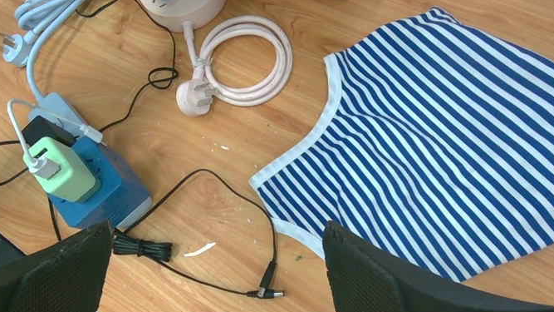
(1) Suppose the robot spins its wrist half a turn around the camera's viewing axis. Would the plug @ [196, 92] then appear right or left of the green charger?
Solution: left
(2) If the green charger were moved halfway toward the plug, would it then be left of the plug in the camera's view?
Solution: yes
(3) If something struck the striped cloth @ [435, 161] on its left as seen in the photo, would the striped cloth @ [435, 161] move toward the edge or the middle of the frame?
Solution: the edge
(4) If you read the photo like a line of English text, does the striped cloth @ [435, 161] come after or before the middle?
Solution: after
